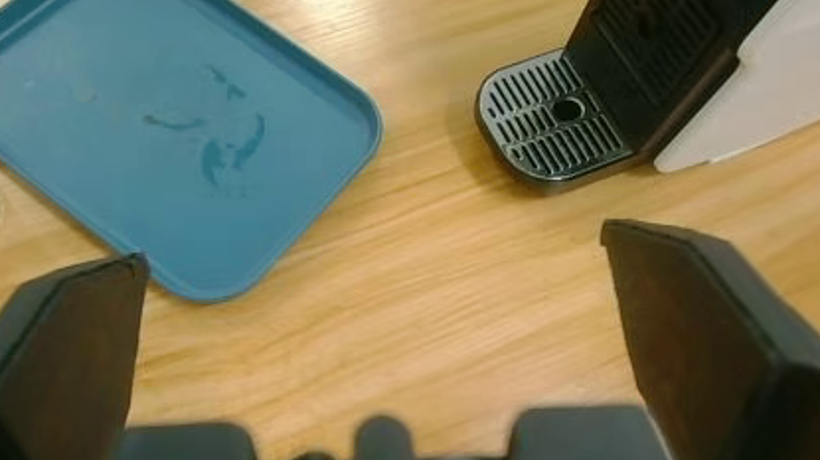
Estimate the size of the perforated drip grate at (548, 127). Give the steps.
Physical size ≈ 8.1 cm
Opposite edges: (506, 68), (581, 174)
Size in pixels = √((581 − 506)² + (174 − 68)²) = 130 px
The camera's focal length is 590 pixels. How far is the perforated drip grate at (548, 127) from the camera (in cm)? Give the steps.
Depth = focal length × physical size ÷ size in pixels = 590 × 8.1 ÷ 130 = 36.8 cm
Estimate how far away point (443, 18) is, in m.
0.400
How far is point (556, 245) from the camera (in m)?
0.348
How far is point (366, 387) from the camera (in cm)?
31.0
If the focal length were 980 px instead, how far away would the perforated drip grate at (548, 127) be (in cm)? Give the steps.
Depth = focal length × physical size ÷ size in pixels = 980 × 8.1 ÷ 130 = 61.1 cm
